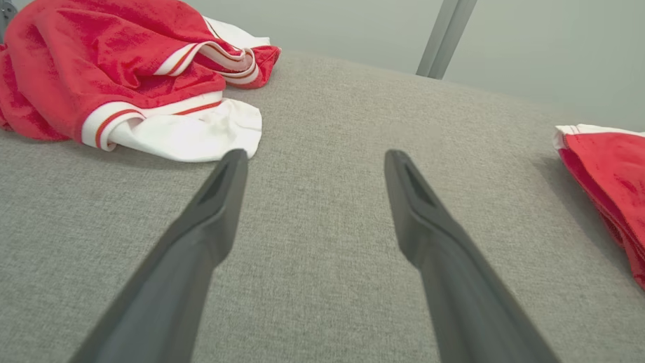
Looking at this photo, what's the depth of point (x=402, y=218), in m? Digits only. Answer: 0.088
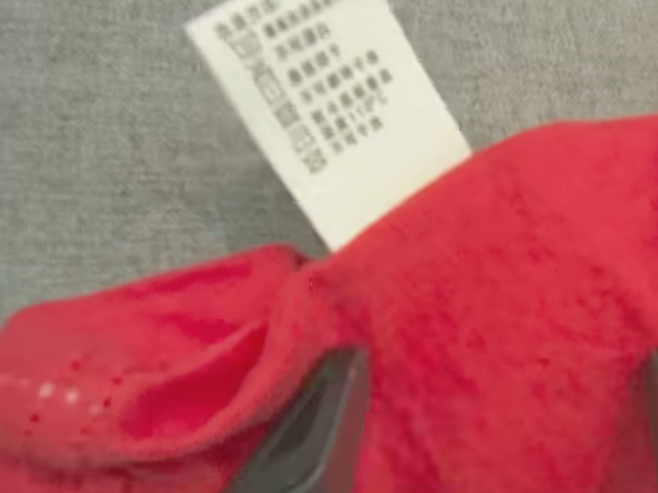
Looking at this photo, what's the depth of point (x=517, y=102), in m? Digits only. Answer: 0.140
